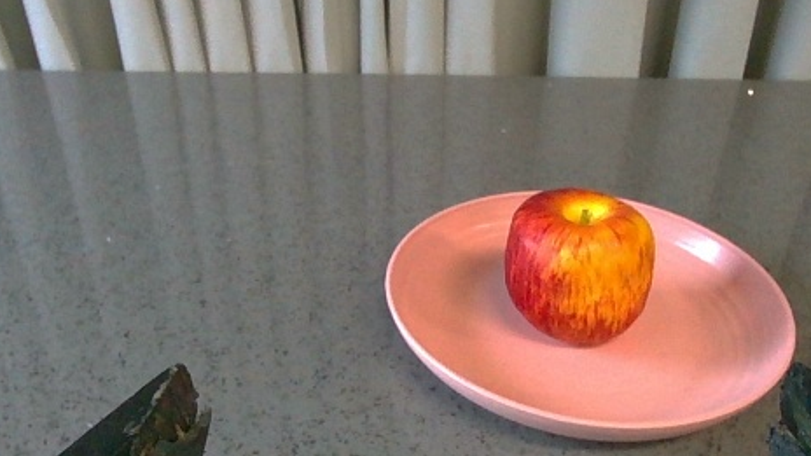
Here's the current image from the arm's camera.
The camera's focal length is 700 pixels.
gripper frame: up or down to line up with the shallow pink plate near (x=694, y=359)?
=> Down.
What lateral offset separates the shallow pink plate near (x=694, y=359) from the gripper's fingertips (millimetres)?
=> Right 125 mm.
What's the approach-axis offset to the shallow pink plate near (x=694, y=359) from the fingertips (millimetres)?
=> Roughly 177 mm.
